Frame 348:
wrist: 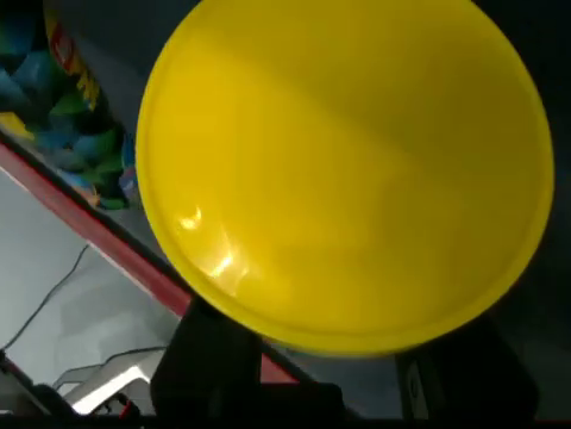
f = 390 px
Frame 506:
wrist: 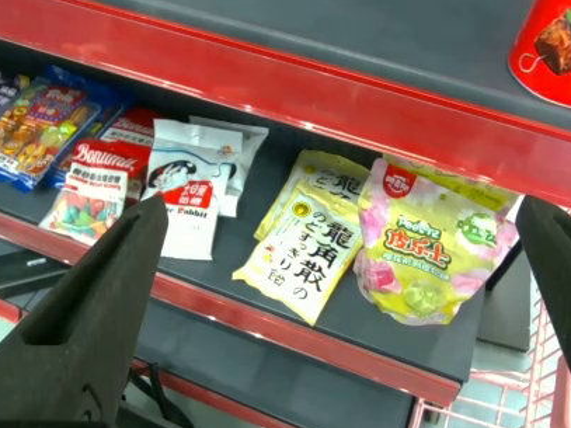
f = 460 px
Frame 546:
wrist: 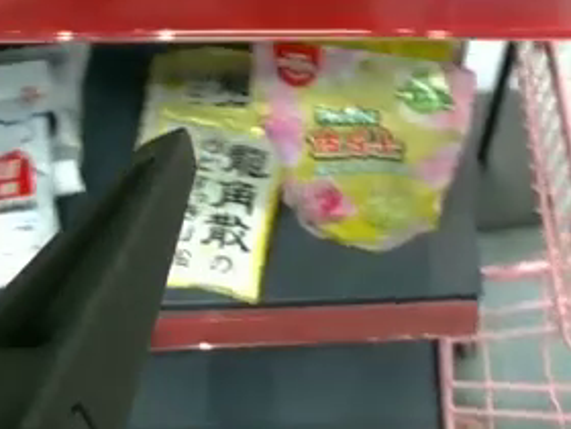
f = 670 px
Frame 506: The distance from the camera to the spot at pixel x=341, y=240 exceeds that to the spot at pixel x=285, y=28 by 38.4 centimeters.
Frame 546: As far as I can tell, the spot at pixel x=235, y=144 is 66.8 centimeters from the camera.
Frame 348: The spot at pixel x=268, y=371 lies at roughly 29.7 centimeters from the camera.
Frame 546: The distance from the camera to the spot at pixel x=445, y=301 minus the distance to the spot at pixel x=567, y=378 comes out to -39.9 centimeters.
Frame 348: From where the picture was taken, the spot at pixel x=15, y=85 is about 21.1 centimeters away.
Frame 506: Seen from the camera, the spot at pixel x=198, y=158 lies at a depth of 71.1 centimeters.
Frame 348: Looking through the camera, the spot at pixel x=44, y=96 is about 22.5 centimeters away.
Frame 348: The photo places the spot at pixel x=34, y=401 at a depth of 43.5 centimeters.
